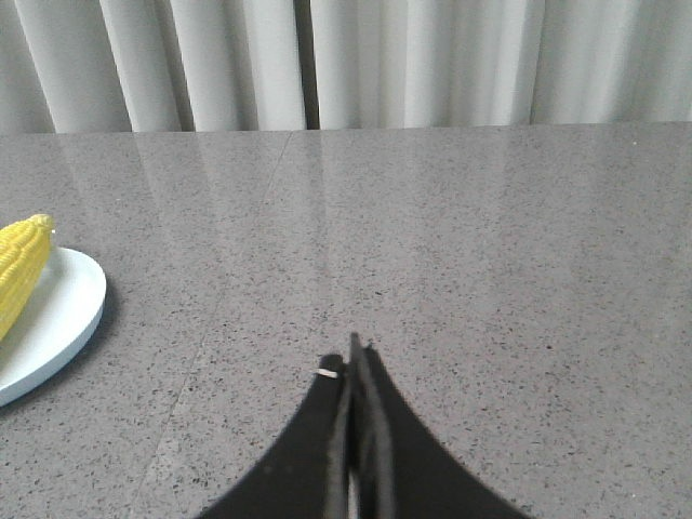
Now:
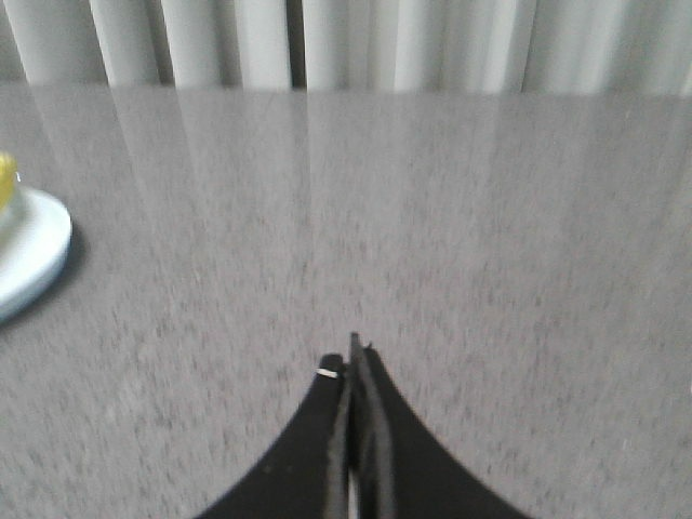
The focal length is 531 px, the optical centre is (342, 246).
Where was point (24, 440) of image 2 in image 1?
[73, 499]
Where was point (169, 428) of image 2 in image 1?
[205, 486]
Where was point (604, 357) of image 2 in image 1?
[616, 402]
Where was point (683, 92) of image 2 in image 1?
[690, 118]
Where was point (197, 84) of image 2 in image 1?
[216, 130]
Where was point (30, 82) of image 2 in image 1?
[59, 134]
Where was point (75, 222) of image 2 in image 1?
[108, 277]
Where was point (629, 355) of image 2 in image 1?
[640, 399]
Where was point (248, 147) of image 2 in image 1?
[266, 192]
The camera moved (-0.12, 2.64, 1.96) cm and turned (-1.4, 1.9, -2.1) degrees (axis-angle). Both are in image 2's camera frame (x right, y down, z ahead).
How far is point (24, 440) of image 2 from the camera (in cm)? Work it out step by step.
Match in image 1: (73, 499)
Lens distortion: small
Corrected for the turn = (73, 499) rotated by (1.4, -1.9, 2.1) degrees = (45, 477)
Parallax in y = 477 − 440 = 37 px
Pixels from centre = 477 − 246 = 231 px
Depth = (focal length × move down − pixels from centre × move ahead) / parallax = (531 × 2.64 − 231 × 1.96) / 37 = (1401.84 − 452.76) / 37 = 949.08 / 37 = 25.7 cm
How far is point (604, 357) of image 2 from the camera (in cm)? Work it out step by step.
Match in image 1: (616, 402)
Lens distortion: small
Corrected for the turn = (616, 402) rotated by (1.4, -1.9, 2.1) degrees = (587, 395)
Parallax in y = 395 − 357 = 38 px
Pixels from centre = 395 − 246 = 149 px
Depth = (focal length × move down − pixels from centre × move ahead) / parallax = (531 × 2.64 − 149 × 1.96) / 38 = (1401.84 − 292.04) / 38 = 1109.8 / 38 = 29.2 cm
